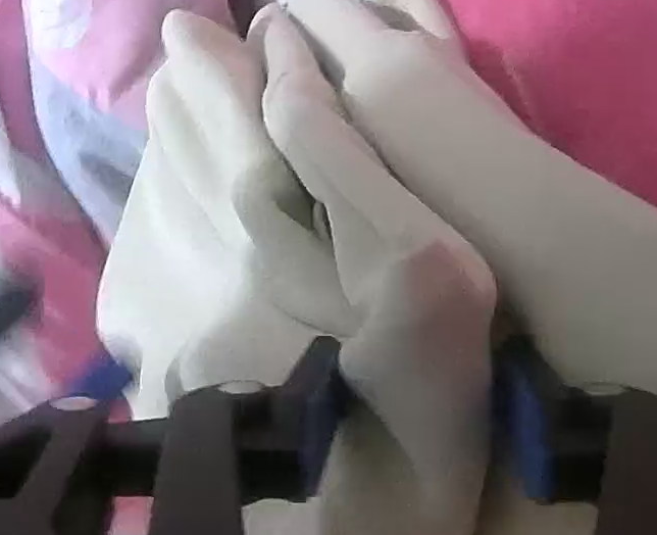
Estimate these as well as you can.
From the look of it, pixel [246, 194] is 6 inches from the camera.
From the viewpoint of this photo, pixel [515, 271] is 5 inches away.
The depth of pixel [58, 497] is 3 inches.
The photo places pixel [220, 501] at a depth of 3 inches.
Along the camera's viewing axis, pixel [370, 118] is 6 inches out.
The depth of pixel [648, 288] is 5 inches.
From the viewpoint of this photo, pixel [624, 327] is 5 inches away.
